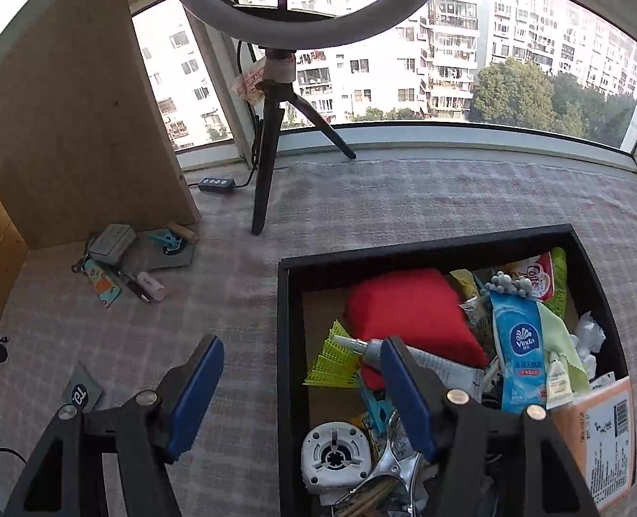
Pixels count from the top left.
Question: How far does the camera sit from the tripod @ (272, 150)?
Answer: ~312 millimeters.

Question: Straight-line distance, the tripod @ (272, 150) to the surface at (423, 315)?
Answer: ~233 millimeters.

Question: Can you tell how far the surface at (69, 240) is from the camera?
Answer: ~434 millimeters.

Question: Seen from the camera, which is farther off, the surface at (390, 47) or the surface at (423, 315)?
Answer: The surface at (390, 47).

